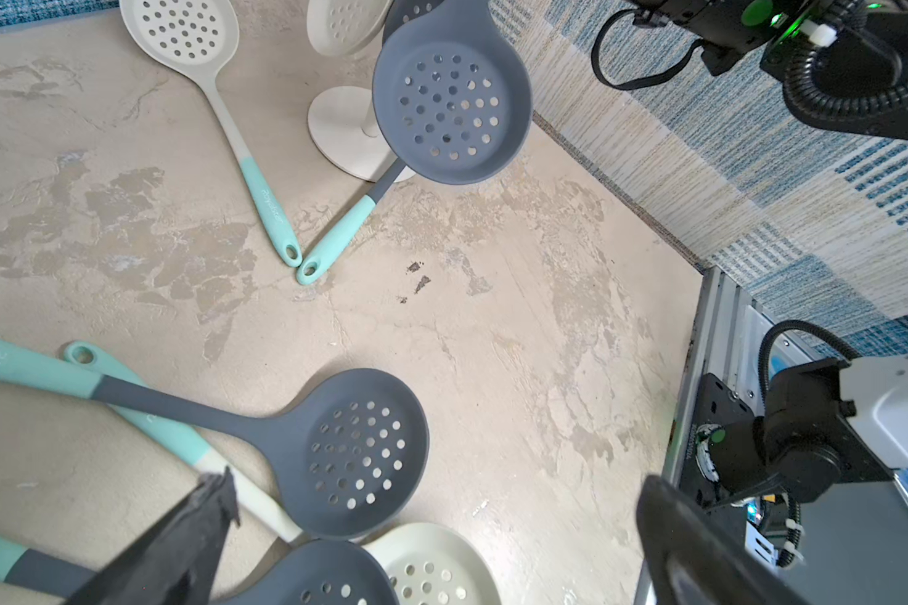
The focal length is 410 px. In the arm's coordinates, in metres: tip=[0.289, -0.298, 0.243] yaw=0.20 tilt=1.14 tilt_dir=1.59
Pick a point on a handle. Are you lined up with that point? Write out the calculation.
Handle: at (170, 434)
Where the gripper would land, going straight down: (311, 549)
Offset right in the picture ≈ -0.096 m
Offset up in the picture ≈ 0.055 m
Picture right, in the arm's axes = (cos(yaw), sin(yaw)) = (cos(0.20), sin(0.20)) = (0.980, 0.199)
Picture up, in the arm's axes = (-sin(yaw), cos(yaw)) = (-0.199, 0.980)
Move = offset right × picture right + offset up × picture up = -0.096 × (0.980, 0.199) + 0.055 × (-0.199, 0.980) = (-0.105, 0.035) m
Goal = tip + move = (0.289, -0.298) + (-0.105, 0.035) = (0.184, -0.263) m
Length of the move = √((-0.105)² + 0.035²) = 0.111 m
Lined up (within 0.02 m)? 0.111 ≥ 0.02, so no
